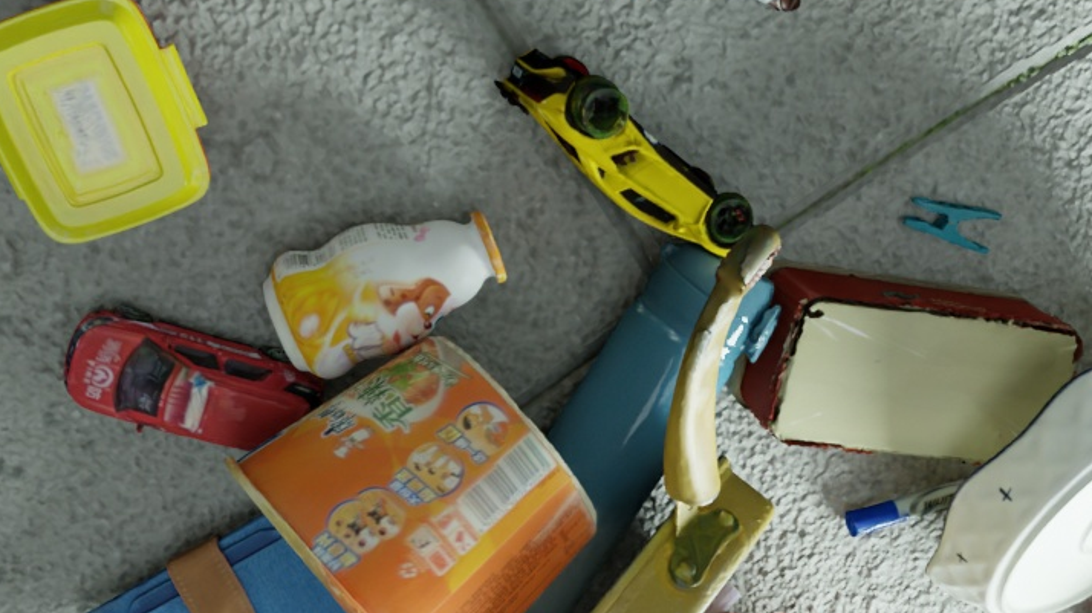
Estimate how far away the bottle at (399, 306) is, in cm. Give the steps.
Edges: (274, 330), (495, 240)
True span ≈ 11.2 cm
Span in the image = sqrt((495 - 274)^2 + (330 - 240)^2) = 239 px
Focal length ≈ 1400 px
Depth = focal length * true span / span in the image = 1400 * 11.2 / 239 = 65.6 cm
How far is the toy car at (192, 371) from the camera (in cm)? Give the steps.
Edges: (72, 333), (317, 406)
True span ≈ 12.1 cm
Span in the image = sqrt((317 - 72)^2 + (406 - 333)^2) = 256 px
Depth = focal length * true span / span in the image = 1400 * 12.1 / 256 = 66.2 cm
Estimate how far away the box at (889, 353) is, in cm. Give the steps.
Edges: (764, 346), (1060, 388)
True span ≈ 15.8 cm
Span in the image = sqrt((1060 - 764)^2 + (388 - 346)^2) = 299 px
Depth = focal length * true span / span in the image = 1400 * 15.8 / 299 = 74.0 cm
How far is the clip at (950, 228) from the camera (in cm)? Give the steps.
Edges: (901, 219), (989, 250)
True span ≈ 5.0 cm
Span in the image = sqrt((989 - 901)^2 + (250 - 219)^2) = 93 px
Depth = focal length * true span / span in the image = 1400 * 5.0 / 93 = 75.3 cm
